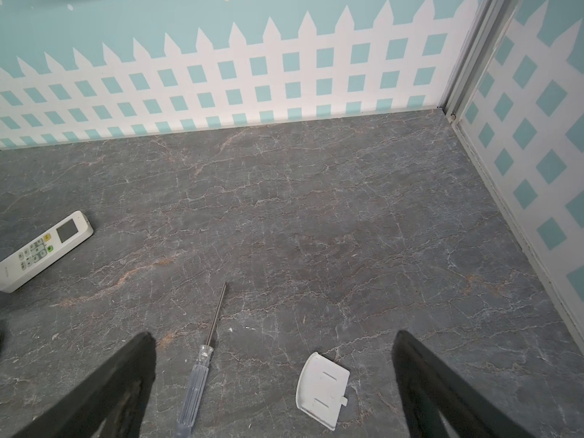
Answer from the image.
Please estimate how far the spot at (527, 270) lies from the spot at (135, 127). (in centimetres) 71.3
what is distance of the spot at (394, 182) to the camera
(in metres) 0.384
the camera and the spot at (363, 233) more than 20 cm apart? Yes
